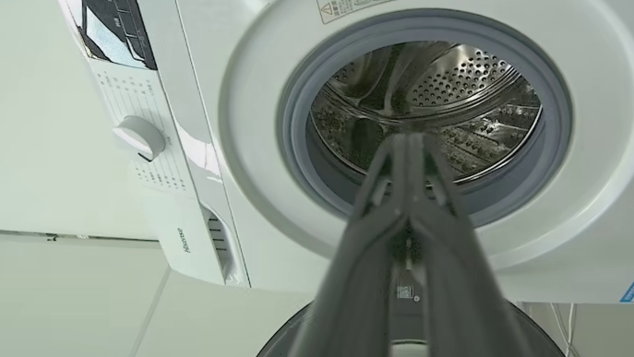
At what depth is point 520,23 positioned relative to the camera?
1.311 feet

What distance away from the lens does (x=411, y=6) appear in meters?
0.406

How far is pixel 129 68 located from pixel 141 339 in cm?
91.6

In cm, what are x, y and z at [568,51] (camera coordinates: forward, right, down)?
(41.1, 25.1, -12.7)

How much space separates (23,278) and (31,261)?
0.059 m

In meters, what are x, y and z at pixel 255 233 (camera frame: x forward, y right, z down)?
(0.666, -0.082, 0.073)

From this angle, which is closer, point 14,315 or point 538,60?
point 538,60

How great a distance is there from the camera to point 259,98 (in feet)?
1.675

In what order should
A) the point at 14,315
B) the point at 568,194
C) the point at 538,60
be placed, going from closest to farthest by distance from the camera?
the point at 538,60, the point at 568,194, the point at 14,315

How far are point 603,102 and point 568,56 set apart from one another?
7.6cm

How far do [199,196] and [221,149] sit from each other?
102 millimetres

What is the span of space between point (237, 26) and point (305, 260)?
14.50 inches

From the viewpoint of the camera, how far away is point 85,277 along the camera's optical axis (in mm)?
1420

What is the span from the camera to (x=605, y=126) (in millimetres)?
465

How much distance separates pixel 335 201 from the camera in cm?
61.9

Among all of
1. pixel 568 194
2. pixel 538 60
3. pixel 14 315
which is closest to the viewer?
pixel 538 60

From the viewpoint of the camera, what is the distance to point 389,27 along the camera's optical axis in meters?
0.423

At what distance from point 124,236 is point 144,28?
3.908ft

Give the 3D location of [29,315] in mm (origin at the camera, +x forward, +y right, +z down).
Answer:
(1342, -725, 345)

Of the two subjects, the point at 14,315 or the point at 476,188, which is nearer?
the point at 476,188

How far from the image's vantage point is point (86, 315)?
1.325m

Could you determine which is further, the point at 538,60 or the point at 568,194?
the point at 568,194

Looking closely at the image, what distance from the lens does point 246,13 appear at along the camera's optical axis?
0.421 metres
